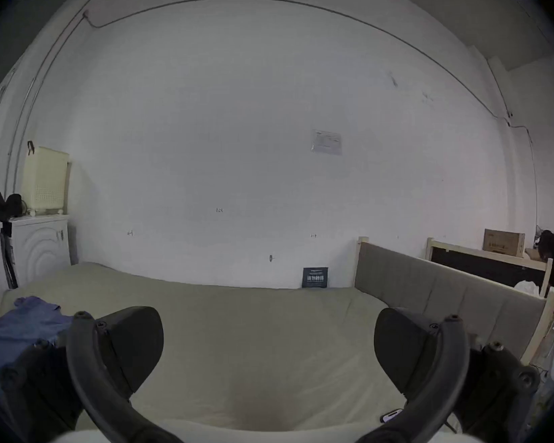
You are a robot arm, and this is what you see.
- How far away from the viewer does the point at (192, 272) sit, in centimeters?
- Somewhere near 112.2cm.
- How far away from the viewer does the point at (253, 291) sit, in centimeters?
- Somewhere near 107.4cm.
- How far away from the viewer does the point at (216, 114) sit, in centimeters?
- Somewhere near 108.9cm.
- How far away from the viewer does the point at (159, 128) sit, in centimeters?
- Somewhere near 103.9cm.
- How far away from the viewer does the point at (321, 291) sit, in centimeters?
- Somewhere near 112.8cm.
